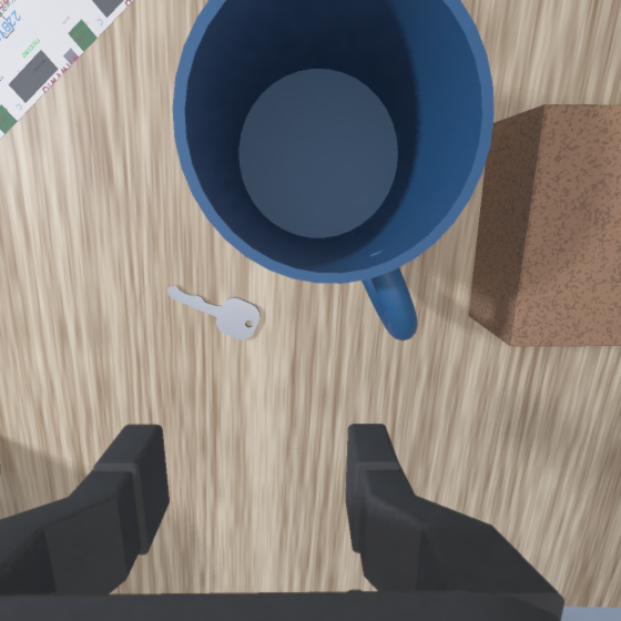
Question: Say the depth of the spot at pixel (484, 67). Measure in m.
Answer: 0.102

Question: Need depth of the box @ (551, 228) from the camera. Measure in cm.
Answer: 16.4

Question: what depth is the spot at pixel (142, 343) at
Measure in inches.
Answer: 8.8

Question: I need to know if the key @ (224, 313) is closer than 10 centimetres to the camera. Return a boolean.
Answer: false

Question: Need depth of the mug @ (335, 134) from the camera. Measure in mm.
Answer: 194

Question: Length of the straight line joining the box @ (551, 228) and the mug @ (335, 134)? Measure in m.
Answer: 0.102

